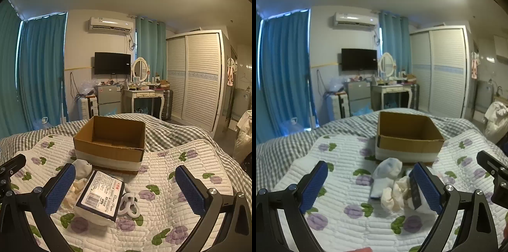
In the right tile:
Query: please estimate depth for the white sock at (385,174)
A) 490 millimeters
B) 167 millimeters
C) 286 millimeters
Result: C
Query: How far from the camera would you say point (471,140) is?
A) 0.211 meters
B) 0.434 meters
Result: B
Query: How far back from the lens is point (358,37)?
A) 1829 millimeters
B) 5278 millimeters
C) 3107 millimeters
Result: A
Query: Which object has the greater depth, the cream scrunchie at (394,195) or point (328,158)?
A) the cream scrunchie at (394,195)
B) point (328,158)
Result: B
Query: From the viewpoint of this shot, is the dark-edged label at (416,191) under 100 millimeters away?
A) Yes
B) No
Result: B
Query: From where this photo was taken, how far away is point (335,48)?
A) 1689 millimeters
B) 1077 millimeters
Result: A
